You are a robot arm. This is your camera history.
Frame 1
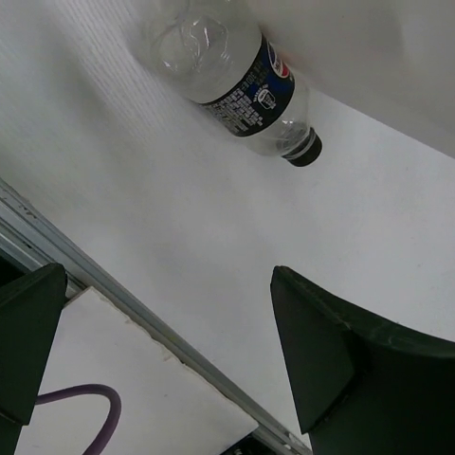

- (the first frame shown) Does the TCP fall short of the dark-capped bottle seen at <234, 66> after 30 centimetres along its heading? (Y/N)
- N
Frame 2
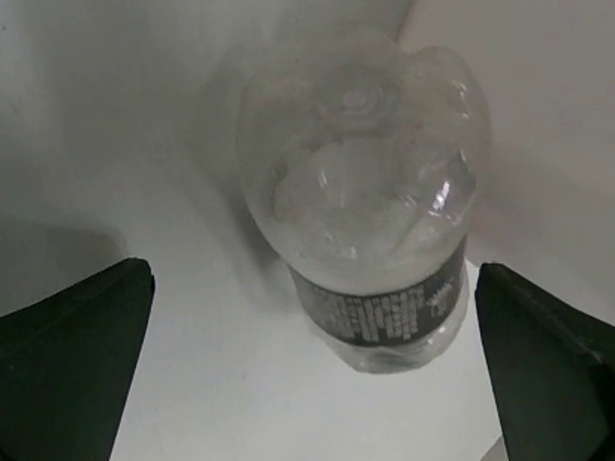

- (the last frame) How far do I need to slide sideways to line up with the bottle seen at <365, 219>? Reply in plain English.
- The lateral offset of the bottle seen at <365, 219> from the gripper fingertips is 1.3 centimetres to the right.
